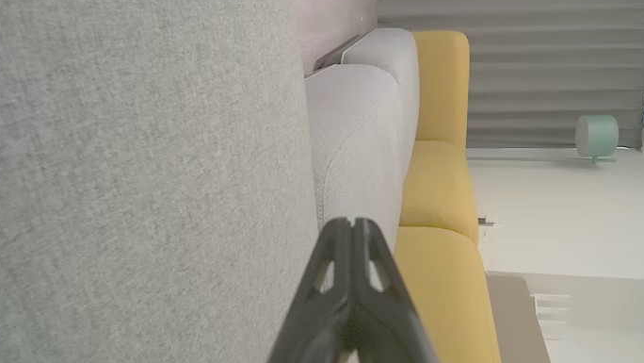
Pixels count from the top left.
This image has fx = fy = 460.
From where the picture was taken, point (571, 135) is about 3.4 meters away.
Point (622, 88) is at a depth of 3.2 meters.
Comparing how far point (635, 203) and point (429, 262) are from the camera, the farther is point (635, 203).
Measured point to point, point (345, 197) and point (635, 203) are 2.5 meters apart.
